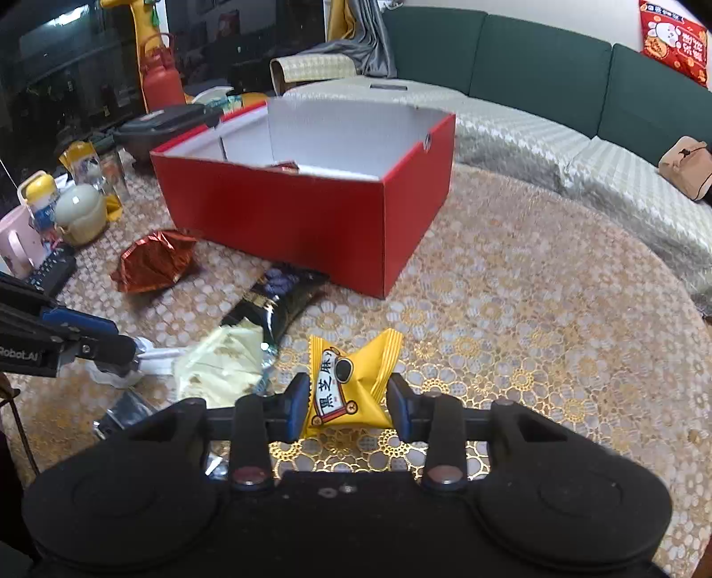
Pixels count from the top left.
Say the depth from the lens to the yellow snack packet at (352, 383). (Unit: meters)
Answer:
0.133
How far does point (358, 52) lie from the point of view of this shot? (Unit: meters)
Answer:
1.418
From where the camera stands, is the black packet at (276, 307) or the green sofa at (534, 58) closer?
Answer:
black packet
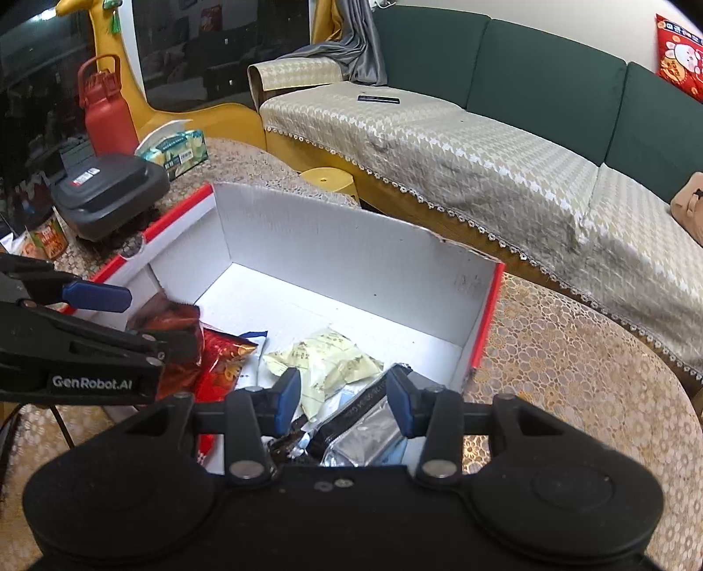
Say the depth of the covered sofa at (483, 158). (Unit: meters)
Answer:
0.737
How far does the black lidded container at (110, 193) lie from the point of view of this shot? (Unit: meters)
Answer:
0.343
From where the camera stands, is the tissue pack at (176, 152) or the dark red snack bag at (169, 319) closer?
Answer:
dark red snack bag
